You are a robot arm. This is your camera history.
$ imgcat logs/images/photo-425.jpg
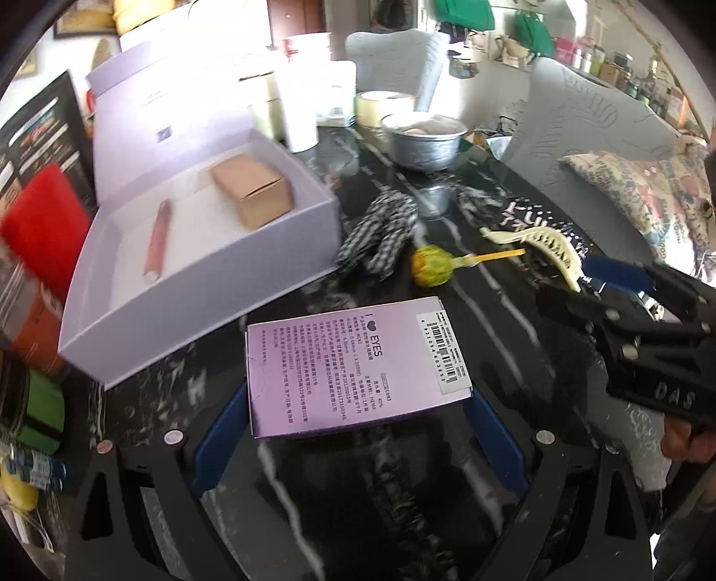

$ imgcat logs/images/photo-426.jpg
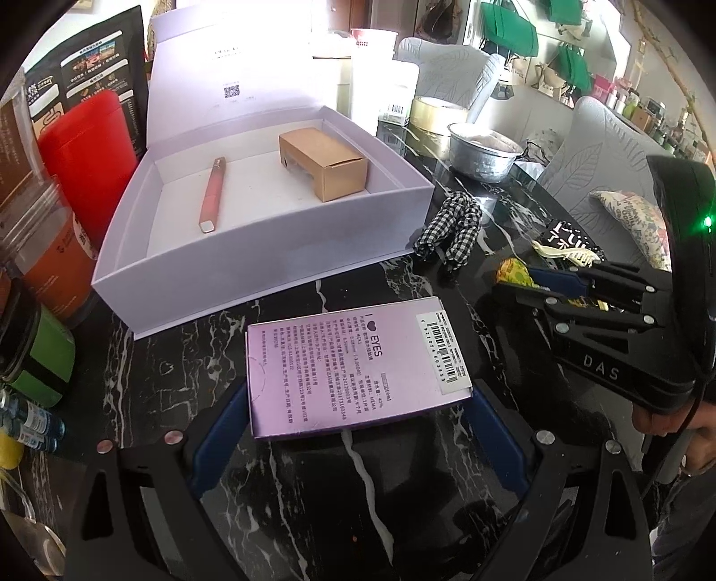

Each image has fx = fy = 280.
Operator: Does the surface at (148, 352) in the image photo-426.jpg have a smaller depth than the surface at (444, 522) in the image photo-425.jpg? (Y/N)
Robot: N
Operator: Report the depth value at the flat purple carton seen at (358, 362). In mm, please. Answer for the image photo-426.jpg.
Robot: approximately 107 mm
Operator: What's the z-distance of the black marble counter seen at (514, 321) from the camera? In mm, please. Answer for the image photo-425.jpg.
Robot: approximately 168 mm
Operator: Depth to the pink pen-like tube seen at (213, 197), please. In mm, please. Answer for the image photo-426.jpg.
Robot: approximately 212 mm
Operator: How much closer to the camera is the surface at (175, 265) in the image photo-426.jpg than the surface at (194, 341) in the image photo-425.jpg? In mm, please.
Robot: 44 mm
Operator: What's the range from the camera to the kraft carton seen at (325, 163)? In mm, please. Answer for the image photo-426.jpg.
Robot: approximately 201 mm
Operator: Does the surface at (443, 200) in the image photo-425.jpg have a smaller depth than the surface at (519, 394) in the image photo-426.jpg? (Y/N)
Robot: N
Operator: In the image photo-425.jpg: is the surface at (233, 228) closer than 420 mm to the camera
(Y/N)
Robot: Y
